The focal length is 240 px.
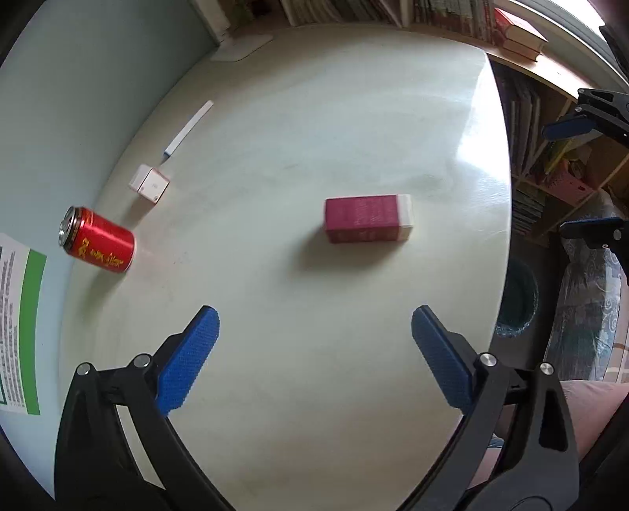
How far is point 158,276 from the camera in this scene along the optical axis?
24.2 cm

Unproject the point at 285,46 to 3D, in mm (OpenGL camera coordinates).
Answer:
(-59, 392, -353)

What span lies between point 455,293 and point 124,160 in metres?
0.596

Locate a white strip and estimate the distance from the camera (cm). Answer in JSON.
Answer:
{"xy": [187, 127], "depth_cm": 31.6}

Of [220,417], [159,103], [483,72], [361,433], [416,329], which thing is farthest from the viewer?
[159,103]

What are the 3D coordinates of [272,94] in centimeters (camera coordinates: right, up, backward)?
(-6.2, 21.9, -29.6)

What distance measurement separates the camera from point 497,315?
15.2cm

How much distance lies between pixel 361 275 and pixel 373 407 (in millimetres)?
108

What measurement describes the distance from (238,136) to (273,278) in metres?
0.197

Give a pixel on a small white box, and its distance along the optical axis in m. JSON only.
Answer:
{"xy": [149, 183], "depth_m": 0.262}

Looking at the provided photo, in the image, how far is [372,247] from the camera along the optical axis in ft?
0.638

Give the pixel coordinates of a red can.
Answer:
(98, 239)

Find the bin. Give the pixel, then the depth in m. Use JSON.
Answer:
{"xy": [516, 300], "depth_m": 0.605}

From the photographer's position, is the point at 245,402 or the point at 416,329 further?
the point at 245,402

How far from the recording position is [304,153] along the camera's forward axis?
0.798ft

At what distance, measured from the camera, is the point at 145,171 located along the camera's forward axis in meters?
0.257

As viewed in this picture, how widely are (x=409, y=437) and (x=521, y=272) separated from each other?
2.372ft

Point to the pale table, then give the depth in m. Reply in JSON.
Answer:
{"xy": [274, 353], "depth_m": 0.185}

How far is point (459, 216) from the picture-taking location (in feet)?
0.604

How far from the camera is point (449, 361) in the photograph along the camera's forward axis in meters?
0.069

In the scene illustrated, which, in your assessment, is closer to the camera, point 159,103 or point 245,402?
point 245,402

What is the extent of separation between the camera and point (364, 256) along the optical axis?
19.4 centimetres
